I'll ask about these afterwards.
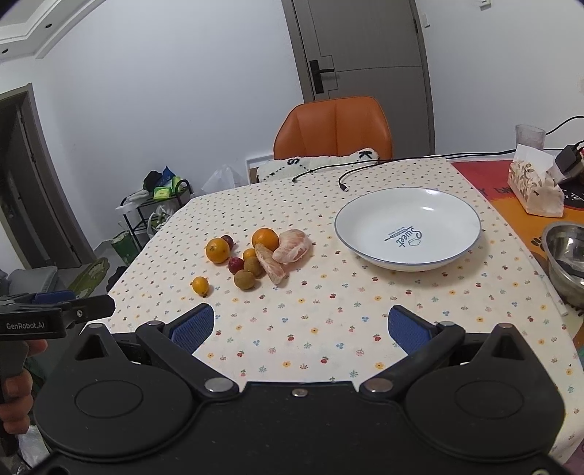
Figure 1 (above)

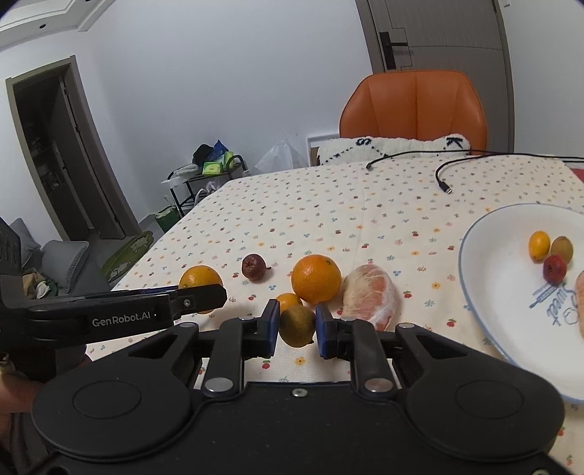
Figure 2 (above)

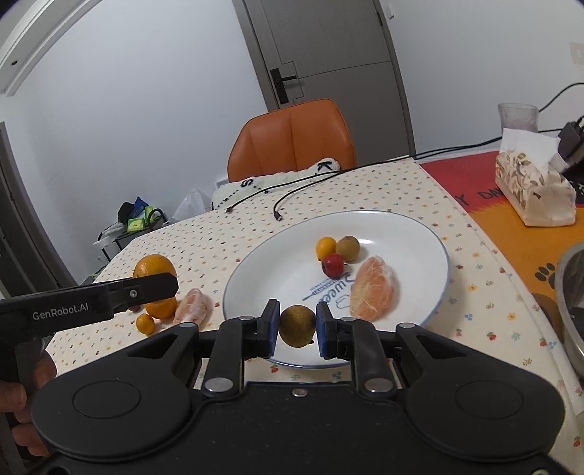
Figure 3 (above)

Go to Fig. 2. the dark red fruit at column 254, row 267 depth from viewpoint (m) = 0.3
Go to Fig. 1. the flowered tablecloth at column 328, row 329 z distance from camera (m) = 0.3
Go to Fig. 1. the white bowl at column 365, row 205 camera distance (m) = 0.4
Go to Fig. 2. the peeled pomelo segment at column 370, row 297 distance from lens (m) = 0.2
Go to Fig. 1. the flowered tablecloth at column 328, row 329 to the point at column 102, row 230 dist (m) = 3.0
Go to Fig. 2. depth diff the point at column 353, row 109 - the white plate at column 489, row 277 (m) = 0.6
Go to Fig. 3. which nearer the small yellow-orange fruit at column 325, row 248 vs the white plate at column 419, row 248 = white plate
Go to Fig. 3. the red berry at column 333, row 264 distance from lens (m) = 0.3
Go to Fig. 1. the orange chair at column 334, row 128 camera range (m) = 1.0
